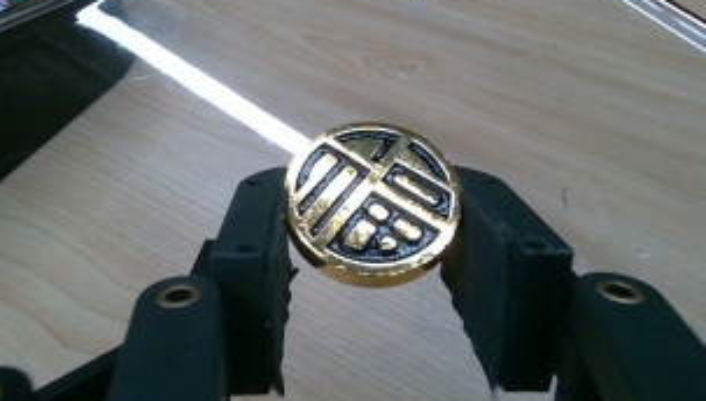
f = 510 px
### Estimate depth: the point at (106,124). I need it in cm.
Approximately 24.1 cm.

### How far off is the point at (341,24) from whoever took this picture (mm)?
Roughly 280 mm from the viewpoint.

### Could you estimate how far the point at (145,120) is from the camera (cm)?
It's roughly 24.2 cm from the lens.

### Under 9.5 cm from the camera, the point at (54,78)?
no

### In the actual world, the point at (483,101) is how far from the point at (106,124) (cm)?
Roughly 18.4 cm in a straight line.

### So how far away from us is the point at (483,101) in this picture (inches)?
That's 9.5 in.

